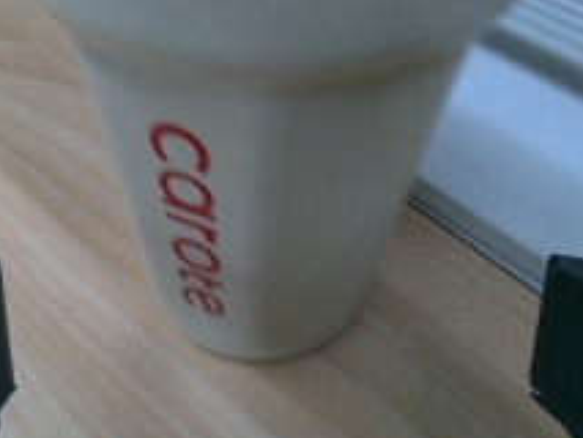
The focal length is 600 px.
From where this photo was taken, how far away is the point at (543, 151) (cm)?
~21.0 cm

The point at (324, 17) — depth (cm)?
~7.6 cm

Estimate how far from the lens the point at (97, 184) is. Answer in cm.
~20.8 cm

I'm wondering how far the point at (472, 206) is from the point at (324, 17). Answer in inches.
~5.2 in

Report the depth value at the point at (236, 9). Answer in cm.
~7.4 cm

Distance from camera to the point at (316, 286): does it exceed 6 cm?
Yes

